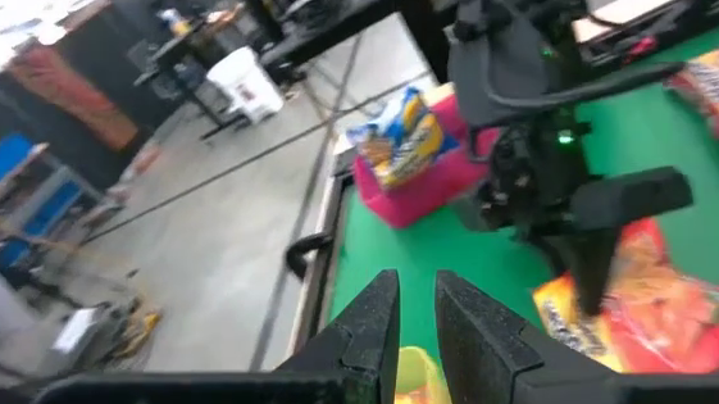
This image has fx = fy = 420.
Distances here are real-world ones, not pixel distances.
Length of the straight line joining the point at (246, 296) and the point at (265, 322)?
1.0 ft
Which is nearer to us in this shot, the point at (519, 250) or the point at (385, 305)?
the point at (385, 305)
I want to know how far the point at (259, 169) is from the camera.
11.0 ft
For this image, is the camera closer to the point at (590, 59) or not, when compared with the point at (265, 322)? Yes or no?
yes
